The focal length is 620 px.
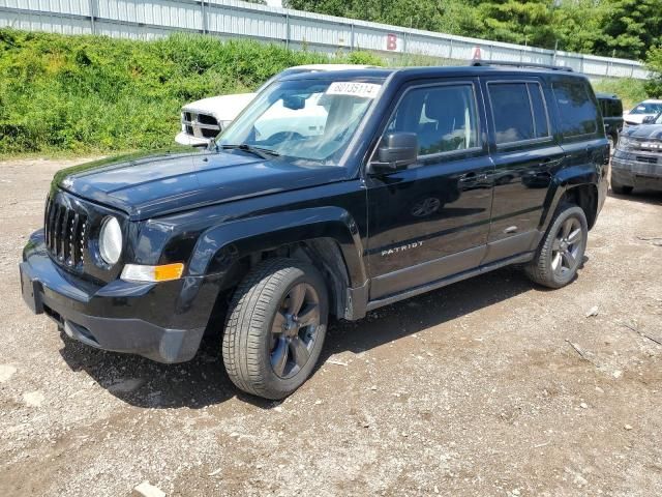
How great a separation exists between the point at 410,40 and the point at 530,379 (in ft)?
77.9

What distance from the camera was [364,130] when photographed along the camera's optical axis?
387cm

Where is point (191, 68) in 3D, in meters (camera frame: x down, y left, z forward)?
(-5.15, 3.99, 17.64)

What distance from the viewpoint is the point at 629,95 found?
3600 cm

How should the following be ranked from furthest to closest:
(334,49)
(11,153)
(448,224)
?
(334,49) → (11,153) → (448,224)

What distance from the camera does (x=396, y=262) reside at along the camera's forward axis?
4.09m

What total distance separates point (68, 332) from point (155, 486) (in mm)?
1032

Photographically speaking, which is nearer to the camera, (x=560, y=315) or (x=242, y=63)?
(x=560, y=315)

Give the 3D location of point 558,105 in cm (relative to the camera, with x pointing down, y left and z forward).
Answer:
(-124, -196, 531)

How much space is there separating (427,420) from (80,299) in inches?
79.3

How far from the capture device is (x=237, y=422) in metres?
3.43

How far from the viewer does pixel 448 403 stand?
3.71m

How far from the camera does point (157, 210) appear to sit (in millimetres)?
3084

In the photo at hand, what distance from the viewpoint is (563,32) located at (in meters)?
41.6

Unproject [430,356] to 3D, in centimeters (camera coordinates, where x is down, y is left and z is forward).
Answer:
(76, -70, 432)

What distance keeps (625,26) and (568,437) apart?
161 feet

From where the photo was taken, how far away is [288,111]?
4.46m

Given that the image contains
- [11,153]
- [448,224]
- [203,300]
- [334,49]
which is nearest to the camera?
[203,300]

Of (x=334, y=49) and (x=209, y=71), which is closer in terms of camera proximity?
(x=209, y=71)

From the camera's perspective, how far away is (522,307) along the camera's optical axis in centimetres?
536

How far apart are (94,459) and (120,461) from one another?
0.43 ft

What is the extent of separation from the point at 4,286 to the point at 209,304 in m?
2.89

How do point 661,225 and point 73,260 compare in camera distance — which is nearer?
point 73,260
